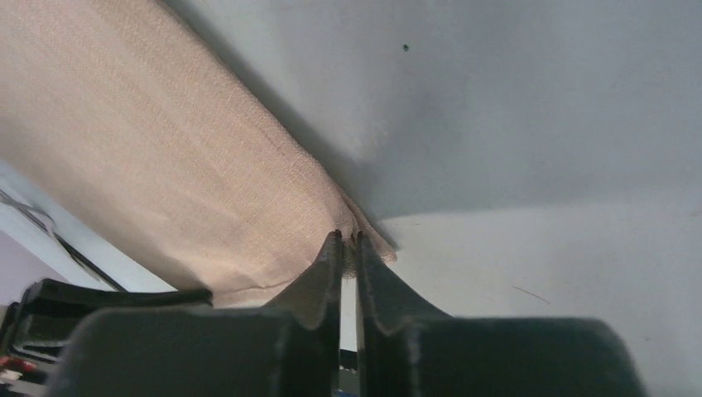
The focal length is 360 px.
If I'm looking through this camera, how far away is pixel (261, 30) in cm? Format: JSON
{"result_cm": 11.6}
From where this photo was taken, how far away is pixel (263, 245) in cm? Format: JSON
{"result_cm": 20.3}
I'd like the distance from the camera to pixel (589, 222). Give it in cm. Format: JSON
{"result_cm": 11.2}
